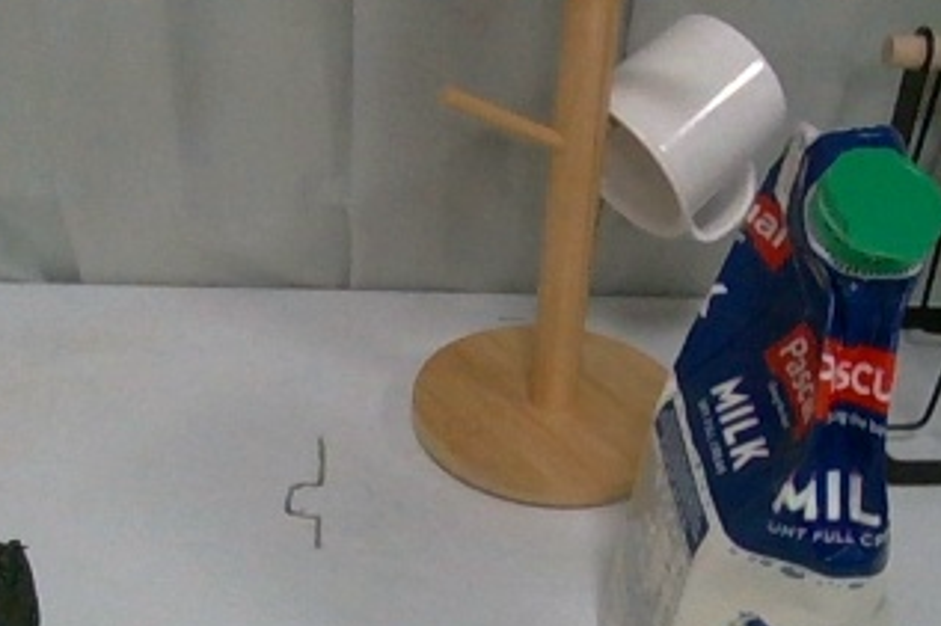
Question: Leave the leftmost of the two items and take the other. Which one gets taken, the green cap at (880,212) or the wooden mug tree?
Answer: the green cap

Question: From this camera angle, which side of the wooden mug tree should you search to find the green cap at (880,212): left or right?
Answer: right

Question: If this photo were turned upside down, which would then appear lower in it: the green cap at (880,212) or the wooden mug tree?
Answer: the green cap

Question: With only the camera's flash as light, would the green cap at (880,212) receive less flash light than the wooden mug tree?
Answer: no

